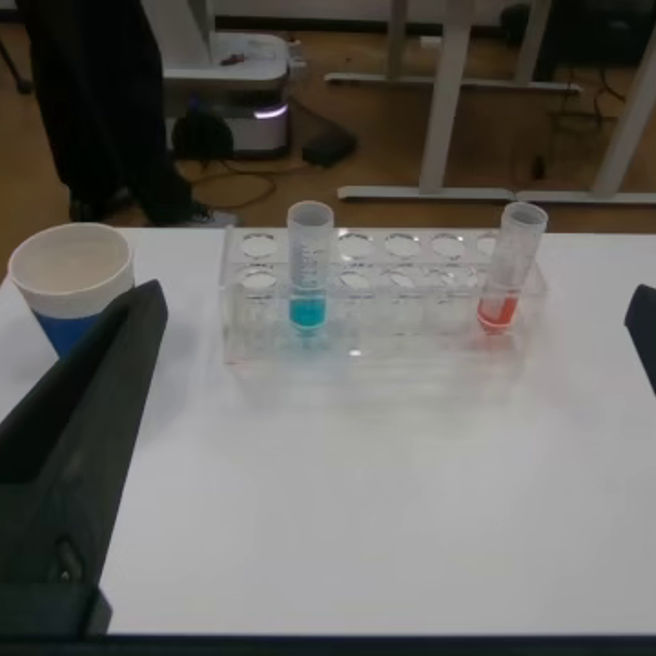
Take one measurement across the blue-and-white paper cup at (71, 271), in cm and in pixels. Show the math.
True span ≈ 7.4 cm
Edge pixels: (33, 310), (113, 230)
Span in the image = √((113 - 33)² + (310 - 230)²) = 113 px
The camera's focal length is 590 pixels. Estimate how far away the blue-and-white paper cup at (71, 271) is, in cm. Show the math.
Distance = focal length · true span / span in the image = 590 · 7.4 / 113 = 38.6 cm
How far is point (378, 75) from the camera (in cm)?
262.0
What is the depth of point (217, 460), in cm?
38.9
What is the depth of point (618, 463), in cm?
40.8
